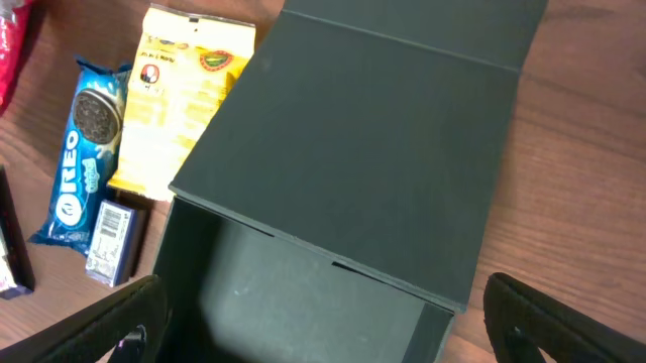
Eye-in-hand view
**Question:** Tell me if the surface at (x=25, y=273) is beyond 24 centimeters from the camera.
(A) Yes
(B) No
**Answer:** (A) Yes

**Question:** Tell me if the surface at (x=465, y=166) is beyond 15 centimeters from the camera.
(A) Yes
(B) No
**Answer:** (A) Yes

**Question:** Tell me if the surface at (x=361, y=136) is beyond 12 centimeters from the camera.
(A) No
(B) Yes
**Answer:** (B) Yes

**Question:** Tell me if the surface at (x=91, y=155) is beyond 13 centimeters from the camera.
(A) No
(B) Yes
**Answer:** (B) Yes

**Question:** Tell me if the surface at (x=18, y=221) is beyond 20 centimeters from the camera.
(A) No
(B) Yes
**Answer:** (B) Yes

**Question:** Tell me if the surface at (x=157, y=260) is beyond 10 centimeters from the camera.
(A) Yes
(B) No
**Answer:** (A) Yes

